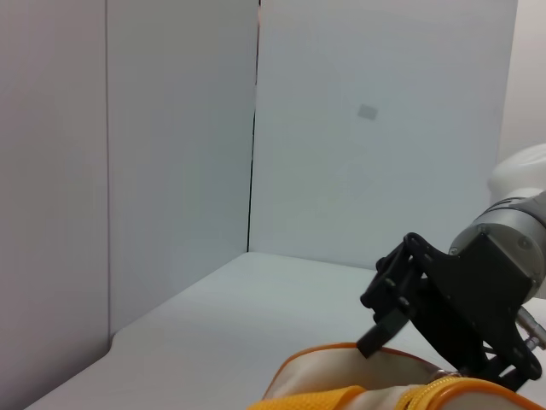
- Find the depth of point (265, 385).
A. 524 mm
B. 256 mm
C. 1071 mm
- A.
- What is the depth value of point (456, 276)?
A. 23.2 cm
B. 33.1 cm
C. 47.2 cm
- B.
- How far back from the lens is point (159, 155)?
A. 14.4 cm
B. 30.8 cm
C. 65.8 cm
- C.
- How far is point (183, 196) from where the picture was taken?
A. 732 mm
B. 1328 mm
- A.
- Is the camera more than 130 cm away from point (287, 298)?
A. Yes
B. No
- B.
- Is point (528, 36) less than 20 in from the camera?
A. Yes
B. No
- B.
